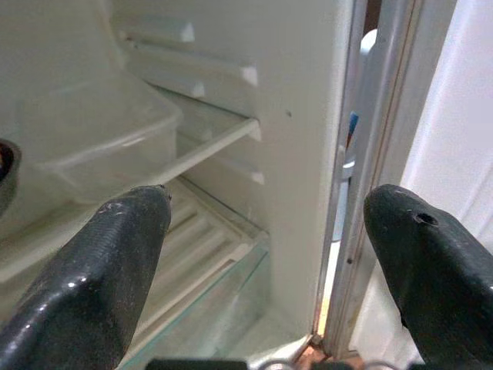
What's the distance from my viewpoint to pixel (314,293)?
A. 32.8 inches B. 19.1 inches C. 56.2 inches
B
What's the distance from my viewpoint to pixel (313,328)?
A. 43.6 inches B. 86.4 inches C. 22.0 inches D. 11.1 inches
C
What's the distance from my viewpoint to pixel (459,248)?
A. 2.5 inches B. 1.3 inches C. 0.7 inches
A
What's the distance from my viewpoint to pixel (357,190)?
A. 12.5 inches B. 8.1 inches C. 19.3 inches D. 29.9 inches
A
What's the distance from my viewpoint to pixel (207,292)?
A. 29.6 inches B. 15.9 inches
B
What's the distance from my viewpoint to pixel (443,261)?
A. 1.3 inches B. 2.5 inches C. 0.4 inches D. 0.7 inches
B
